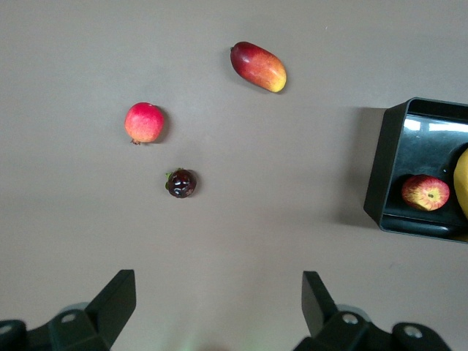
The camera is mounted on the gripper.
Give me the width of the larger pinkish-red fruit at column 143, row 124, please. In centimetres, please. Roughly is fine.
8 centimetres.
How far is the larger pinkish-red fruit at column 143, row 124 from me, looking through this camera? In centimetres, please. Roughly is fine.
54 centimetres.
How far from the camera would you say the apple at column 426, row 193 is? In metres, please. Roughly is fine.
0.54 metres.
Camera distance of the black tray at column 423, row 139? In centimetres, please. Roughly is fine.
58 centimetres.
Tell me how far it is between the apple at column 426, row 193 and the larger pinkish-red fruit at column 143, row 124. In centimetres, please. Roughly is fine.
56 centimetres.
